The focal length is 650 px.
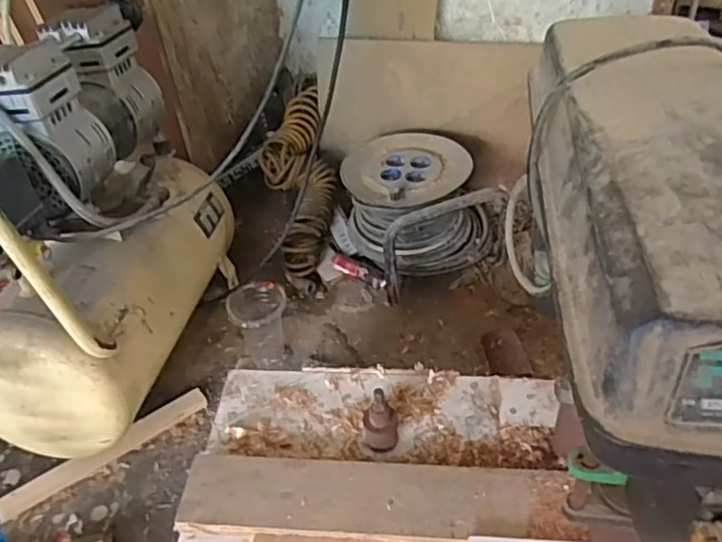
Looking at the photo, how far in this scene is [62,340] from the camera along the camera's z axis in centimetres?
74.5

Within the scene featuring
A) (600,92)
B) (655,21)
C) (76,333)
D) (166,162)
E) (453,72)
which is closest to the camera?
(600,92)

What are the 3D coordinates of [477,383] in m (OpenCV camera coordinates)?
(0.127, 0.123, 0.712)

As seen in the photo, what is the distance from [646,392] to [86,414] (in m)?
0.697

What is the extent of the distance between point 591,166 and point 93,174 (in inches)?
26.43

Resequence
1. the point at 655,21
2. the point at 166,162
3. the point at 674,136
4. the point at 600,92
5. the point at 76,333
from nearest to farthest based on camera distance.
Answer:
the point at 674,136
the point at 600,92
the point at 655,21
the point at 76,333
the point at 166,162

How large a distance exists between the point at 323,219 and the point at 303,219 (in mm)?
40

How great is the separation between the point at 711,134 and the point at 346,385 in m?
0.461

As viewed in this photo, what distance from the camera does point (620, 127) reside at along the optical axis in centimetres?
37.7

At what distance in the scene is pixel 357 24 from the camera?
1.233 metres

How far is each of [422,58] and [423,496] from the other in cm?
82.9

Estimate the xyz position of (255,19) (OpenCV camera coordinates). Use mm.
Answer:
(-209, -497, 1289)

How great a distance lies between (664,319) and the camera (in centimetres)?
27.0

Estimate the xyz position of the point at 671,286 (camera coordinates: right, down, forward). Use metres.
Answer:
(0.134, 0.007, 0.281)

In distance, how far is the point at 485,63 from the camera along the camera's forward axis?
1.156m

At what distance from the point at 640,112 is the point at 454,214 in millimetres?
736

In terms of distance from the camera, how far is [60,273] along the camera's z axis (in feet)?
2.641

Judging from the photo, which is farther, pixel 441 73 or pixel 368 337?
pixel 441 73

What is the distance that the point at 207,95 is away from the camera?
4.024 ft

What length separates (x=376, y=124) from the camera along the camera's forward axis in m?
1.261

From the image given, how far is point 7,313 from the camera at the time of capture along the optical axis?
0.767 m

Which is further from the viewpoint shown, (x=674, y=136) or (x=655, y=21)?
(x=655, y=21)

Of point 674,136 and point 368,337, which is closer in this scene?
point 674,136
